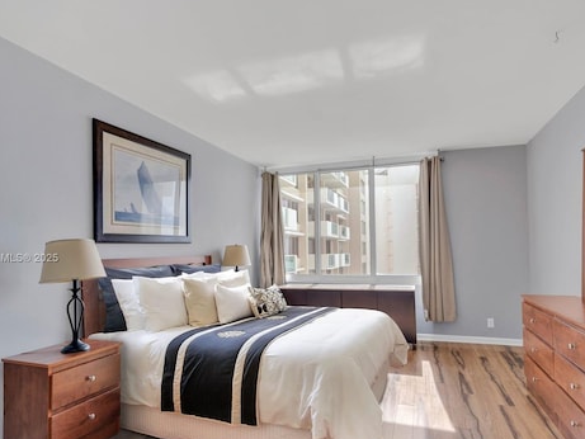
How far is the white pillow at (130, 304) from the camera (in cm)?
265.8
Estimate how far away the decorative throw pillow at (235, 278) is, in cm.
337.0
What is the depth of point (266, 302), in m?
3.201
